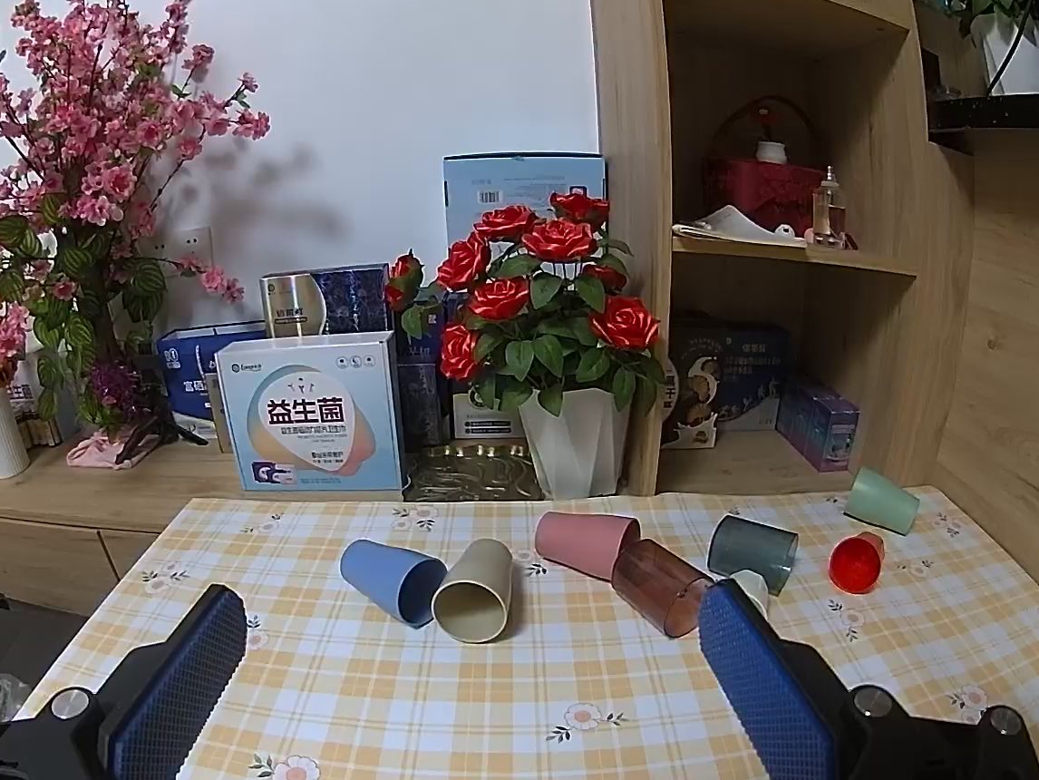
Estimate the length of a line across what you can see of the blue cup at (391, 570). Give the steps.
Real size ≈ 6.2 cm
Endpoints: (380, 606), (399, 548)
Apparent size = √((399 - 380)² + (606 - 548)²) = 61 px
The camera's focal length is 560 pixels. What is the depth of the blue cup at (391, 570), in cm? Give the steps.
Depth = focal length · real size / apparent size = 560 · 6.2 / 61 = 56.9 cm
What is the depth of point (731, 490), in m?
0.817
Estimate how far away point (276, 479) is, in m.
0.878
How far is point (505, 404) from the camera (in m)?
0.714
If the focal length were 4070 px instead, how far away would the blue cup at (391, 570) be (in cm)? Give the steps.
Depth = focal length · real size / apparent size = 4070 · 6.2 / 61 = 413.7 cm
